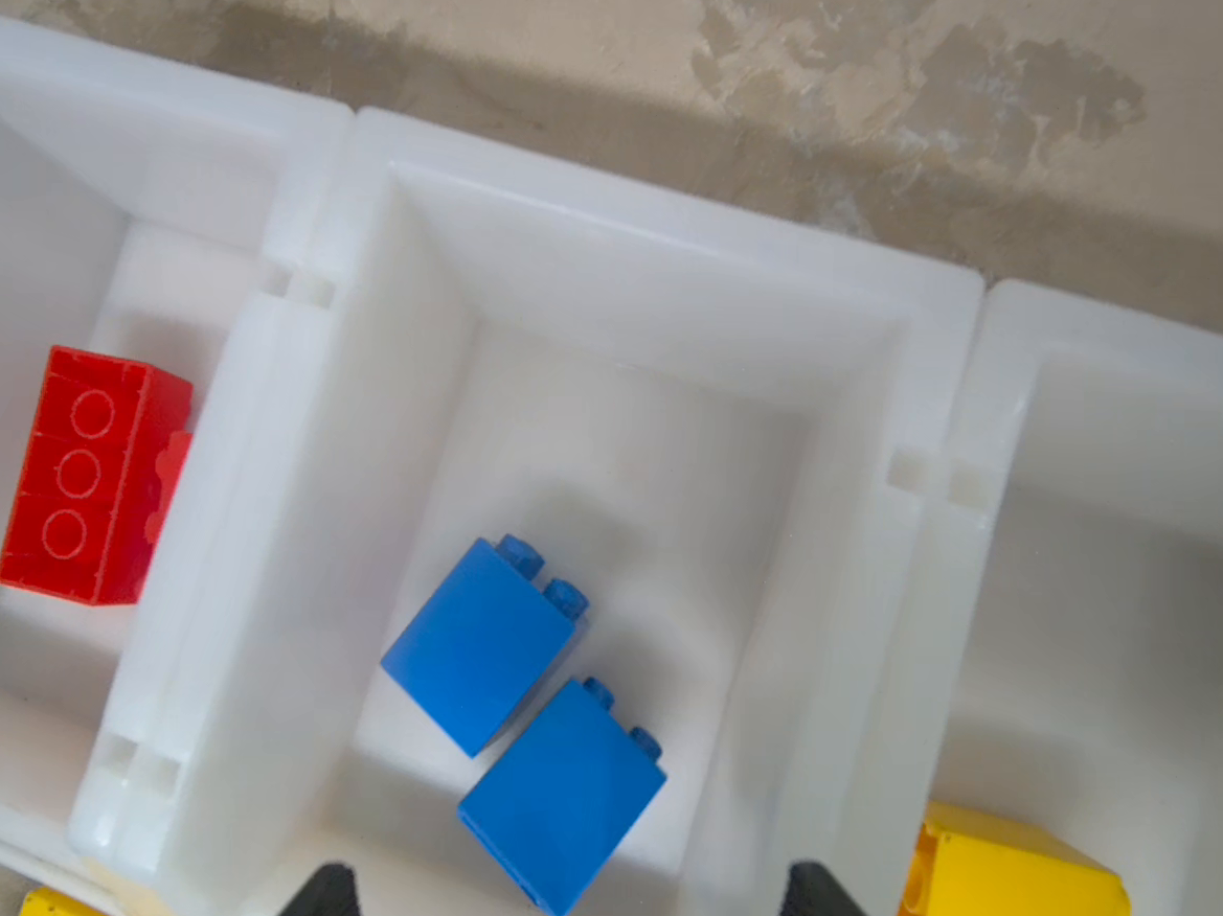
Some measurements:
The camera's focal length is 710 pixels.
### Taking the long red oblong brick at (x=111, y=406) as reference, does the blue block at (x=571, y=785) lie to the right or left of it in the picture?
Right.

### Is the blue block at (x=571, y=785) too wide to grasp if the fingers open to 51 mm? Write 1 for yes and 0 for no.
0

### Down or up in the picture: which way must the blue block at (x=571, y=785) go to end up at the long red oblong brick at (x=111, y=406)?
Up.

